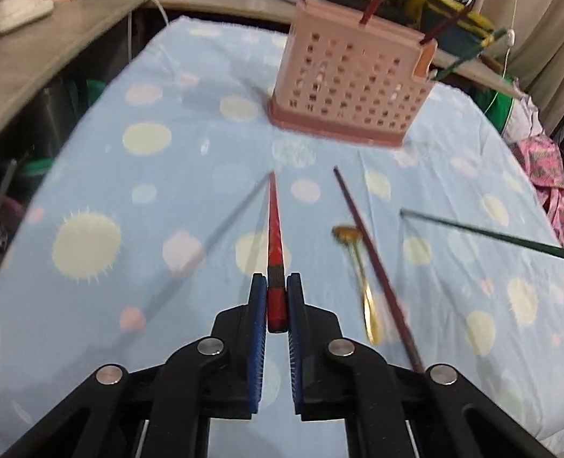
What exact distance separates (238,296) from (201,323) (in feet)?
0.117

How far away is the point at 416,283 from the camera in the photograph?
0.287m

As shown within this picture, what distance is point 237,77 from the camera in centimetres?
42.3

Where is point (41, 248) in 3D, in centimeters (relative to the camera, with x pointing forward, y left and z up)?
(21.9, 19.7, -2.1)

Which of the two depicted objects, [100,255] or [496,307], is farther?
[496,307]

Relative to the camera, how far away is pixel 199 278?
244mm

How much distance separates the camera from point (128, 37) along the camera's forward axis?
24.53 inches

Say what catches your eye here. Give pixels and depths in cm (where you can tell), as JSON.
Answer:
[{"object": "long red lacquered chopstick", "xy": [274, 240]}, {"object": "small gold metal spoon", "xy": [364, 283], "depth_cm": 27.6}]

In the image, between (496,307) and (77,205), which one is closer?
(77,205)

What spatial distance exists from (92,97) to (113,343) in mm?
674

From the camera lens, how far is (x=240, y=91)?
1.320 ft

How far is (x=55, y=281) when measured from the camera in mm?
208

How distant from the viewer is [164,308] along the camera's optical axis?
223 millimetres

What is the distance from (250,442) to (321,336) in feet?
0.480

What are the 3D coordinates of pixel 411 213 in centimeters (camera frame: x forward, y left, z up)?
(34.0, -14.0, 1.5)

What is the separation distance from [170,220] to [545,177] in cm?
113.1

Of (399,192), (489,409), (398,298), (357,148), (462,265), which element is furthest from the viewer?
(357,148)

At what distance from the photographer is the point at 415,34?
0.338 meters
